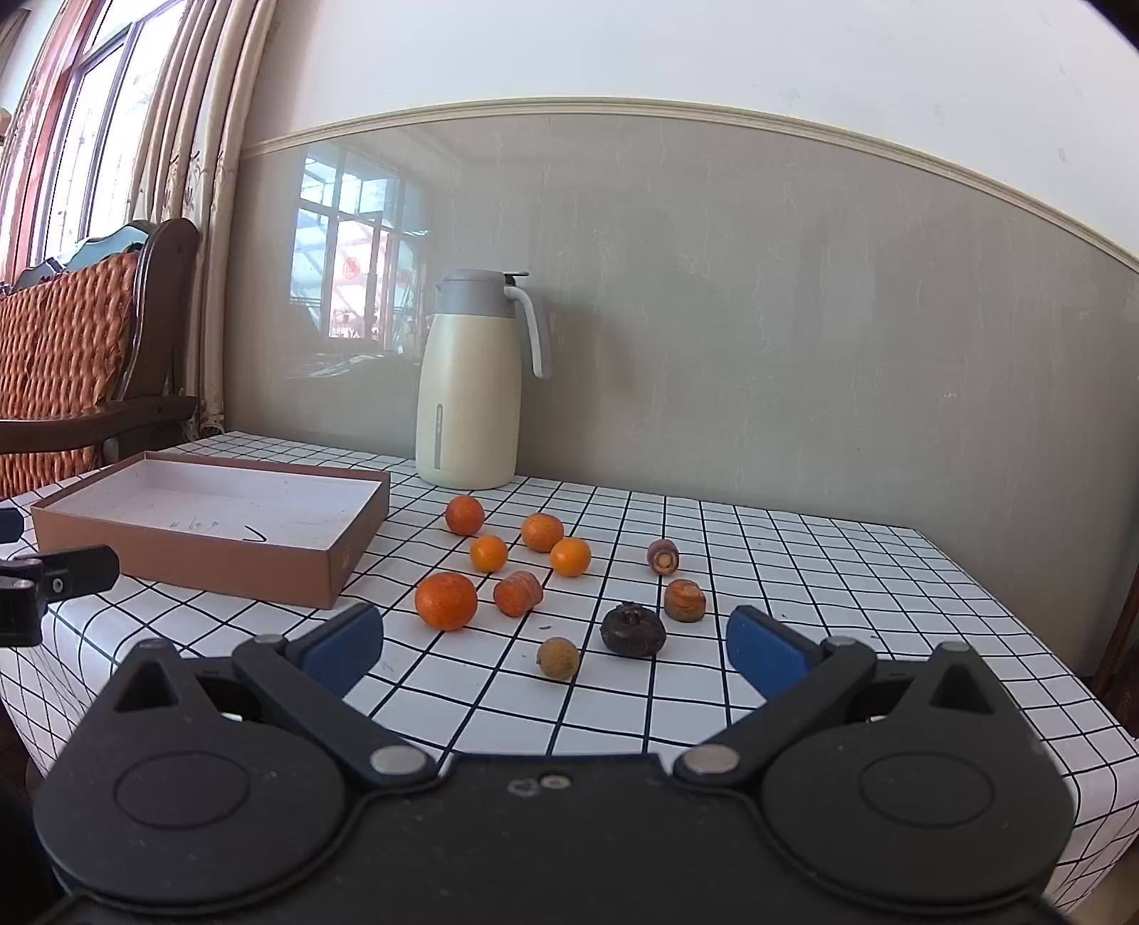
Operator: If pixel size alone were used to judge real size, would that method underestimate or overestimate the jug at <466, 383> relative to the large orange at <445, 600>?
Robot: underestimate
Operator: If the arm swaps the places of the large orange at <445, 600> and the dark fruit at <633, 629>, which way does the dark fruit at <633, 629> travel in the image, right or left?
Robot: left
